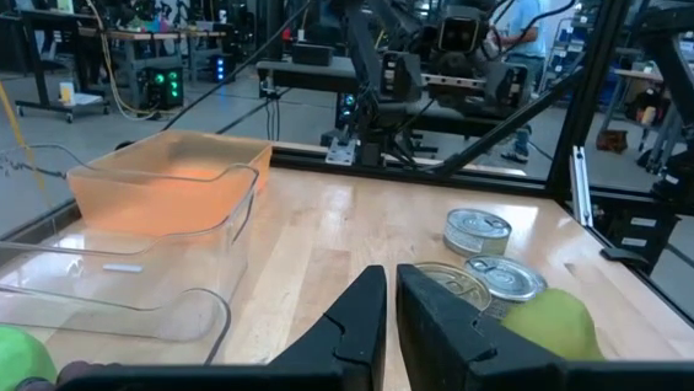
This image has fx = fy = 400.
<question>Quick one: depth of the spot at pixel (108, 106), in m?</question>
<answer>Around 4.162 m.</answer>
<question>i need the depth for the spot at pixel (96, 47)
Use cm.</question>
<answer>The spot at pixel (96, 47) sits about 395.9 cm away.</answer>
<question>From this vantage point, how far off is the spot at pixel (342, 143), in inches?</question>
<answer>It's roughly 33.6 in from the lens.</answer>
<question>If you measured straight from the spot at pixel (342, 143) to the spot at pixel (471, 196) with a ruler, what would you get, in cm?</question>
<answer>I'd say 29.4 cm.</answer>
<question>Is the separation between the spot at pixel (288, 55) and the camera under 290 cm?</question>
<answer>yep</answer>
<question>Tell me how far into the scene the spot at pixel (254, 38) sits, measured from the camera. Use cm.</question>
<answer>About 519.9 cm.</answer>
